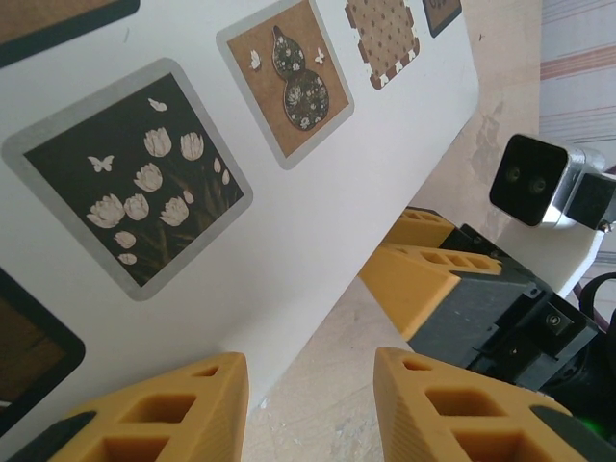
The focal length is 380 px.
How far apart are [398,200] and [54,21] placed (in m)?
0.115

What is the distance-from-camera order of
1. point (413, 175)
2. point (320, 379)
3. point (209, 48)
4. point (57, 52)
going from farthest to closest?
point (320, 379) > point (413, 175) > point (209, 48) > point (57, 52)

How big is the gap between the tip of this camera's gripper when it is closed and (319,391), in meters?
0.168

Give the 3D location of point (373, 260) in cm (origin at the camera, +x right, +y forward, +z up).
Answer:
(3.0, 16.1, -1.4)

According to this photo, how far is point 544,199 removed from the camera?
18.1 cm

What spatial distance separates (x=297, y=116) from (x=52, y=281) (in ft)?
0.236

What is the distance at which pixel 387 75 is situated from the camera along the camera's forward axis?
0.438 ft

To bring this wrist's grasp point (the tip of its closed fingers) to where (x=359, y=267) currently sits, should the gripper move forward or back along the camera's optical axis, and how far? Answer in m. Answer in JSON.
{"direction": "forward", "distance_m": 0.037}

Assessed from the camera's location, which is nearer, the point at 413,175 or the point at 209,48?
the point at 209,48

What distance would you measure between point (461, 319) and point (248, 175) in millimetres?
113

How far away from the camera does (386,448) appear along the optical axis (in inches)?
3.30

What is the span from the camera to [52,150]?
0.214ft

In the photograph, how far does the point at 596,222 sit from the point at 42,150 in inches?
8.16

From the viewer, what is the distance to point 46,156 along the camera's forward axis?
0.065 m

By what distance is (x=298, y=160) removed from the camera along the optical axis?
4.23 inches

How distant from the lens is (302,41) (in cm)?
10.6

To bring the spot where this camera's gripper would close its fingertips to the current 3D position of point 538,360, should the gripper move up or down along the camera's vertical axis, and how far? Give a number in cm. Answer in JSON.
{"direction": "down", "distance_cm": 2.4}

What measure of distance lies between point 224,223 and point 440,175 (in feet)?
0.974

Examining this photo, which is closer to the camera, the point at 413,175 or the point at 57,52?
the point at 57,52

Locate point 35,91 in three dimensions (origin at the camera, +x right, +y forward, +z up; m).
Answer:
(-0.046, 0.063, 0.023)

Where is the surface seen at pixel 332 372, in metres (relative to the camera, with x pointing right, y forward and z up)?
(0.019, 0.253, -0.097)

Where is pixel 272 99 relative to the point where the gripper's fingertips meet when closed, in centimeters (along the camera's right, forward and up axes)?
(-0.9, 0.6, 6.9)

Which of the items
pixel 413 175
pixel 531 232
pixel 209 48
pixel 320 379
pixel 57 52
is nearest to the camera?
pixel 57 52

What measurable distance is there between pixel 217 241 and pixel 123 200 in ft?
0.076

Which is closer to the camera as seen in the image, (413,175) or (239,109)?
(239,109)

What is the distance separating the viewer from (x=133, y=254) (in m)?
0.076

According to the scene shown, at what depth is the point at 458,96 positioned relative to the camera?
0.569 feet
